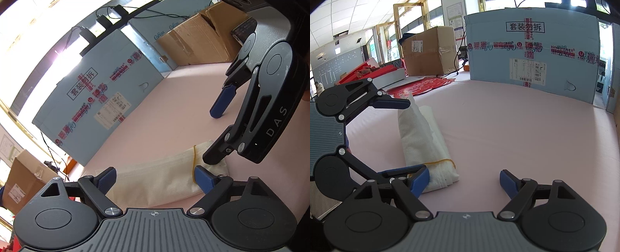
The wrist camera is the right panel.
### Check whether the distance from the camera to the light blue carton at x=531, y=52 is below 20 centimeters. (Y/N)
N

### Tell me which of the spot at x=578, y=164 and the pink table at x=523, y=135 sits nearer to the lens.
the spot at x=578, y=164

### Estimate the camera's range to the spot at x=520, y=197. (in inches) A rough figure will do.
3 inches

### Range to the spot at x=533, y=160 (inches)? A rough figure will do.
7 inches

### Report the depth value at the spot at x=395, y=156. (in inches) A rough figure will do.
9 inches

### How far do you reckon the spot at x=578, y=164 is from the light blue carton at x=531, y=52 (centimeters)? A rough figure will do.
37 centimeters

